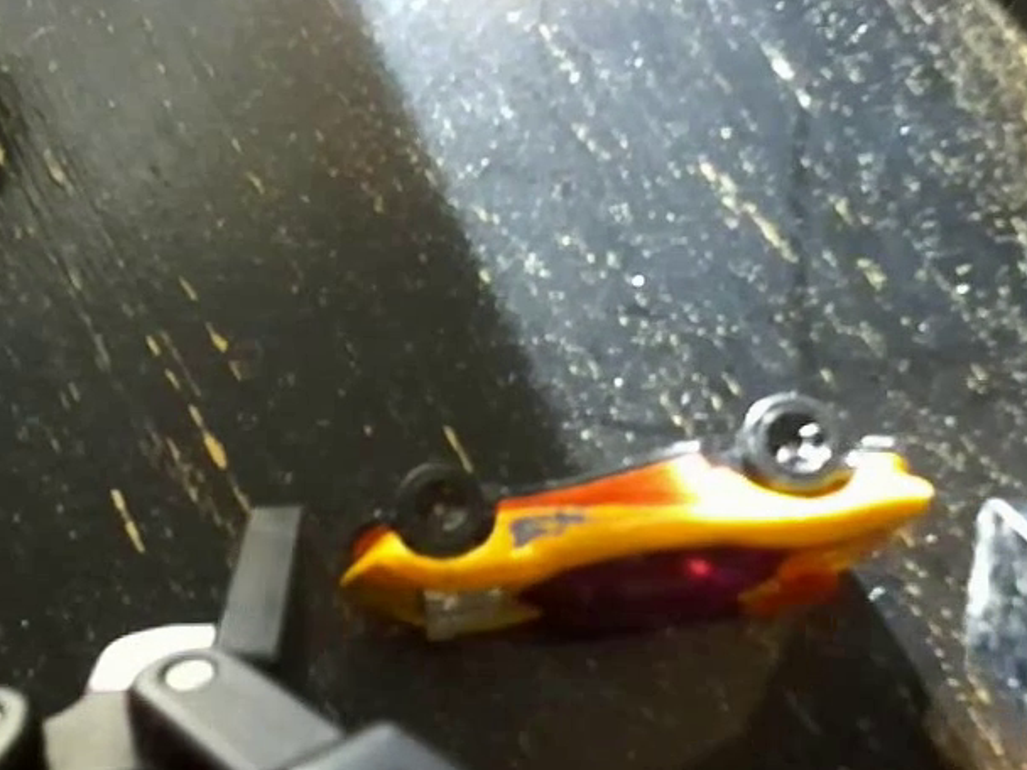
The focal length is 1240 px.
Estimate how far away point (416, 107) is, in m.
0.20
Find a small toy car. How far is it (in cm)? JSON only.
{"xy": [696, 534], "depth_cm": 14.8}
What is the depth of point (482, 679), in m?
0.17
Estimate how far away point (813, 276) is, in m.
0.19
